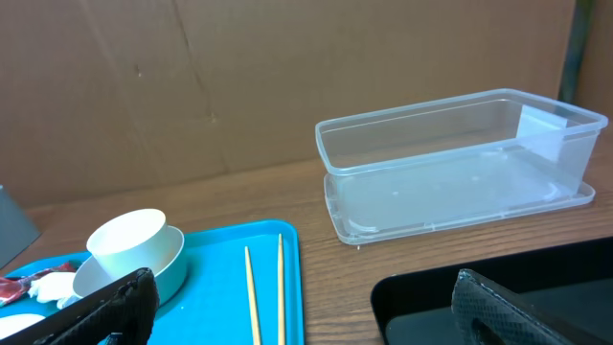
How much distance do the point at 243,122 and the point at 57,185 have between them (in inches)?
16.53

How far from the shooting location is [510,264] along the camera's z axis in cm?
27.0

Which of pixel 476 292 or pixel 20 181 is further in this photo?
pixel 20 181

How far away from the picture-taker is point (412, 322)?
0.273 m

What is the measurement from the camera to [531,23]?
1.771 ft

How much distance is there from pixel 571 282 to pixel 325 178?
34.2 cm

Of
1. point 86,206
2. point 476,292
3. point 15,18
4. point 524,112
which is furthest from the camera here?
point 86,206

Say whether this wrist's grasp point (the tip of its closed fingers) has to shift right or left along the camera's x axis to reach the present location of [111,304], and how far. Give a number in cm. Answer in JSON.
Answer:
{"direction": "left", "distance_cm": 4.6}

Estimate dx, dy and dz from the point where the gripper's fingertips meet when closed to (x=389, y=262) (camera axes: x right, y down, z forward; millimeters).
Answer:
(96, 67, 252)

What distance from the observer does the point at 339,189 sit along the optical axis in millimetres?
353

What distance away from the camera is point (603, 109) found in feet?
1.857

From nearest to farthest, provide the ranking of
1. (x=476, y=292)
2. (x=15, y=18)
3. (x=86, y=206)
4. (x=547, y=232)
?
(x=476, y=292)
(x=547, y=232)
(x=15, y=18)
(x=86, y=206)

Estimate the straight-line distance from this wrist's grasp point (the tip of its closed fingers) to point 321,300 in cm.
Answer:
24.2

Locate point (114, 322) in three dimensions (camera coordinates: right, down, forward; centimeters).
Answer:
(-4.6, 3.7, 7.5)

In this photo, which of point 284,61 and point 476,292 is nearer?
point 476,292

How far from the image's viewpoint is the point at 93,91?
0.559 meters

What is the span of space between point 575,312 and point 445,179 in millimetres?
158

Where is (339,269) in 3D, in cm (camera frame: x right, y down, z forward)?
(4.0, 11.1, 35.0)

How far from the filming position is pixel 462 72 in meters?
0.574

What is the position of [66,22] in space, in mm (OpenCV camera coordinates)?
(-390, -245, 506)

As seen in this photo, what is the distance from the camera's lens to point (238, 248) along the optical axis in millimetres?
412

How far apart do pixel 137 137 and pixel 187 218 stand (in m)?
0.216

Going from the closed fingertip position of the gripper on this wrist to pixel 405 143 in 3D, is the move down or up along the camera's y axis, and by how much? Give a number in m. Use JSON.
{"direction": "up", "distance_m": 0.081}

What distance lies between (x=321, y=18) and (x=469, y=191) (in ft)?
1.188

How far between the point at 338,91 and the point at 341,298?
0.385 meters

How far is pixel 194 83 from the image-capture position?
1.842 ft

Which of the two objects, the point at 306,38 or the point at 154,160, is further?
the point at 154,160
